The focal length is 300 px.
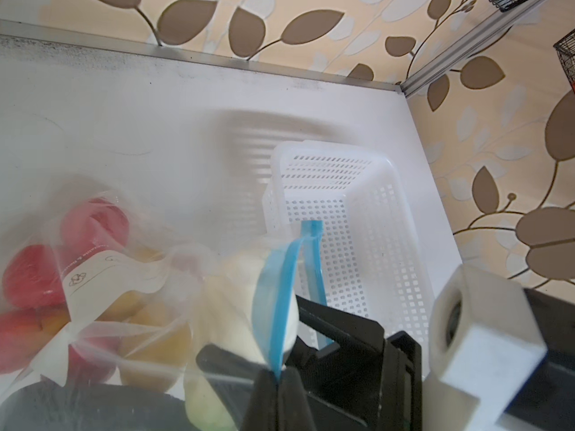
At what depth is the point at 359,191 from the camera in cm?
56.0

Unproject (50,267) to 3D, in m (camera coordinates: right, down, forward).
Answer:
(-0.233, 0.048, 0.284)

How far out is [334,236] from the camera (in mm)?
538

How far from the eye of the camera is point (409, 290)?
500 millimetres

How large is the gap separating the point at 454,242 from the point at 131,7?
800 mm

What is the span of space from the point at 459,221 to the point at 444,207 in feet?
0.176

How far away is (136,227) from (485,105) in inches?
31.87

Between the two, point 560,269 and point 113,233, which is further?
point 560,269

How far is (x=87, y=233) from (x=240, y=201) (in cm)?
20.3

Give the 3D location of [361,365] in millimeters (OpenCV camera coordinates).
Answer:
(41, 78, 166)

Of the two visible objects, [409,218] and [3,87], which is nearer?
[3,87]

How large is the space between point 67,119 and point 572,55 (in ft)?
2.542

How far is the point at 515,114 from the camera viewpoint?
69.6 centimetres

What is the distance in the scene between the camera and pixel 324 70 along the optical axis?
676 mm

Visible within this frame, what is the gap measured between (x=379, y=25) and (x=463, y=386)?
654 millimetres

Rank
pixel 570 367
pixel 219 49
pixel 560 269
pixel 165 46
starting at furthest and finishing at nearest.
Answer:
pixel 560 269 > pixel 219 49 > pixel 165 46 > pixel 570 367

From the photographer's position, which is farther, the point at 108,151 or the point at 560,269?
the point at 560,269

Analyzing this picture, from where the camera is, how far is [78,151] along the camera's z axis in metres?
0.351

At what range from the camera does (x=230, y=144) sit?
0.471 m

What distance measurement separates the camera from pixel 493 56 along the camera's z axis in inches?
28.09

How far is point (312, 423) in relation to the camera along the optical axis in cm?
7.3

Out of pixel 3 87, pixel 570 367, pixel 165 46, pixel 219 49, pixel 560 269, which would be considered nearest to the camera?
pixel 570 367

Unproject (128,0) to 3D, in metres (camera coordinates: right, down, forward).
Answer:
(-0.212, -0.267, 0.387)
